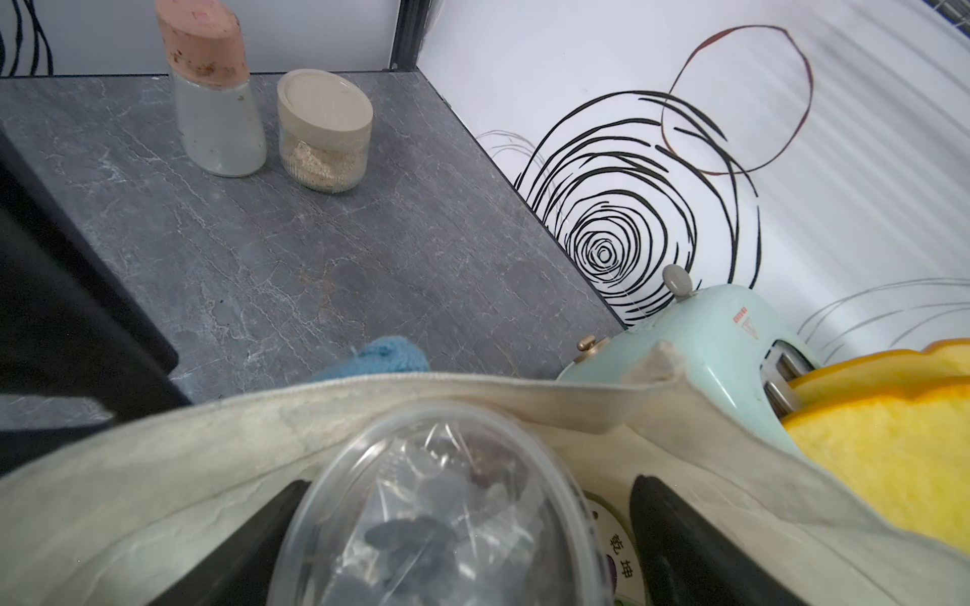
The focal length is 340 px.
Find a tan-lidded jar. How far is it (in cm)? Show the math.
Position in the image: (325, 108)
Edge pixels: (280, 131), (370, 131)
Apparent size = 370 - 280 = 90 px
True size ~ 7.8 cm
Depth = focal length * true size / apparent size = 340 * 7.8 / 90 = 29.5 cm
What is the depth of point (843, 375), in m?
0.20
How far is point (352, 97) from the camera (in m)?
0.33
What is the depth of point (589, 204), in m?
0.45
